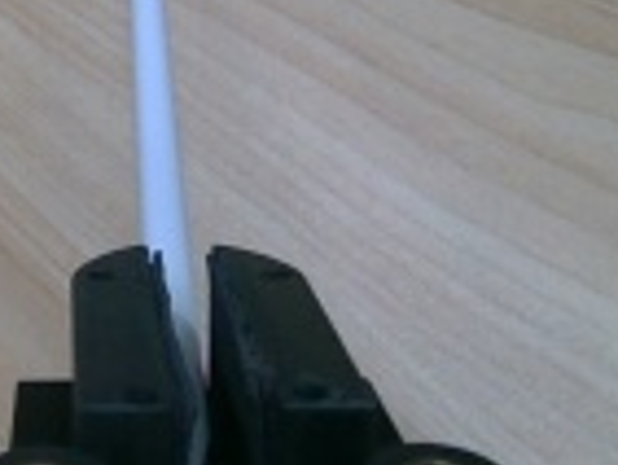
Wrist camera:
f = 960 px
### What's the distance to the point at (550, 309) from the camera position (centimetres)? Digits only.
18.3

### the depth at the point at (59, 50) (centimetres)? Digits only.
20.2

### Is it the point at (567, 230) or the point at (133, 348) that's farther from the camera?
point at (567, 230)

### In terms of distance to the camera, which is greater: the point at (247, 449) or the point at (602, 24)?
point at (602, 24)

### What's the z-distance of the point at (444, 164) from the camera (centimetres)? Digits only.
19.6

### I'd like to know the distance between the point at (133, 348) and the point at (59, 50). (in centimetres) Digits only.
13.5

